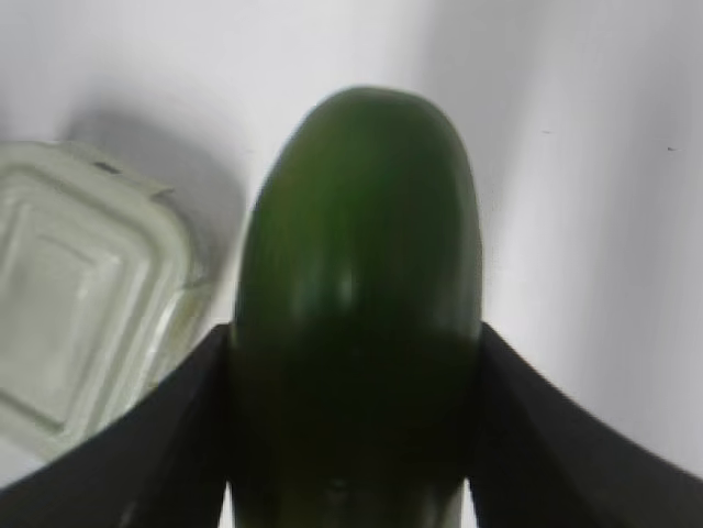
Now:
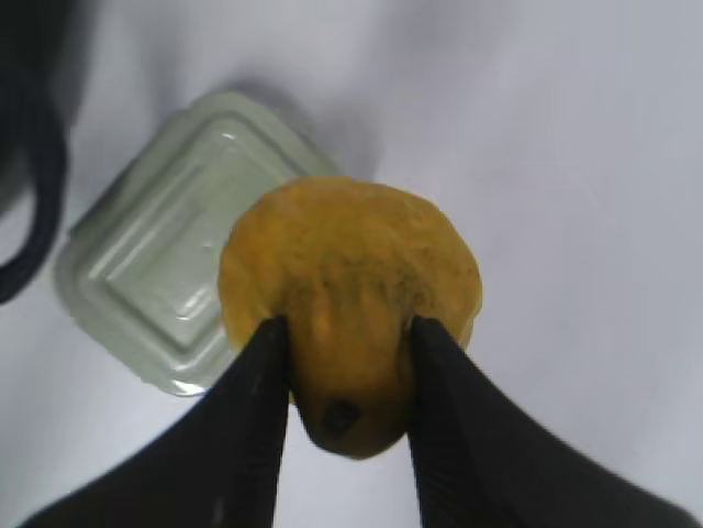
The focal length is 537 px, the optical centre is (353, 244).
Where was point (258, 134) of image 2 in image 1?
[42, 179]
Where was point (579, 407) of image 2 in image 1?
[588, 395]
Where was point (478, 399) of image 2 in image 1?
on the gripper
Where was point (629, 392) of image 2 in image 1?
[657, 363]
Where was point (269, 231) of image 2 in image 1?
moved
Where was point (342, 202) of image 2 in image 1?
moved
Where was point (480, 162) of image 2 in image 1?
hidden
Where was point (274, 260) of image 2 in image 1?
moved
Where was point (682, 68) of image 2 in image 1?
out of view
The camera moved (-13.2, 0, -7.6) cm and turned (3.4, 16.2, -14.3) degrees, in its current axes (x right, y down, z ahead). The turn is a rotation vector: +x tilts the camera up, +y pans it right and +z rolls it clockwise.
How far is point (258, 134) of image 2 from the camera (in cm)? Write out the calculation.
Match in image 1: (42, 179)
Lens distortion: small
Corrected for the turn = (42, 179) rotated by (-3.4, -16.2, 14.3) degrees = (-170, 86)
Disparity in x = -170 − 258 = -428 px
Pixels from centre = -170 − 353 = -523 px
Depth = (focal length × move right − pixels from centre × move ahead) ÷ disparity = (537 × (-13.2) − (-523) × (-7.6)) ÷ (-428) = (-7088.4 − 3974.8) ÷ (-428) = -11063.2 ÷ (-428) = 25.8 cm
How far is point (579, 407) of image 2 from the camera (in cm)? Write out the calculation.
Match in image 1: (588, 395)
Lens distortion: small
Corrected for the turn = (588, 395) rotated by (-3.4, -16.2, 14.3) degrees = (382, 451)
Disparity in x = 382 − 579 = -197 px
Pixels from centre = 382 − 353 = 29 px
Depth = (focal length × move right − pixels from centre × move ahead) ÷ disparity = (537 × (-13.2) − 29 × (-7.6)) ÷ (-197) = (-7088.4 − (-220.4)) ÷ (-197) = -6868 ÷ (-197) = 34.9 cm
